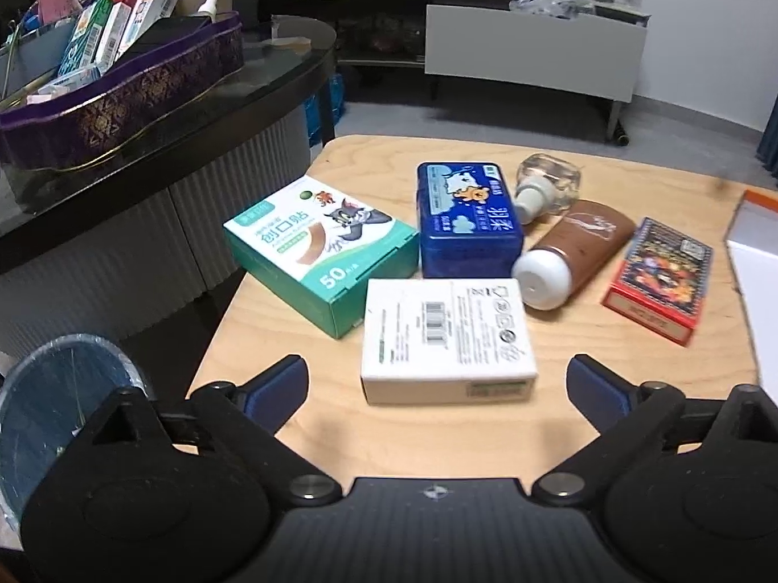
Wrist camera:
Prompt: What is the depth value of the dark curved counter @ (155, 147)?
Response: About 0.252 metres

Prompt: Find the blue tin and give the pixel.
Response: (469, 221)

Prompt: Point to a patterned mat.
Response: Patterned mat not visible

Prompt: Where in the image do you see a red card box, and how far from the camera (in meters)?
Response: (659, 280), 0.227 metres

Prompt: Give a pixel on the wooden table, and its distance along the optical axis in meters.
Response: (554, 420), 0.183 metres

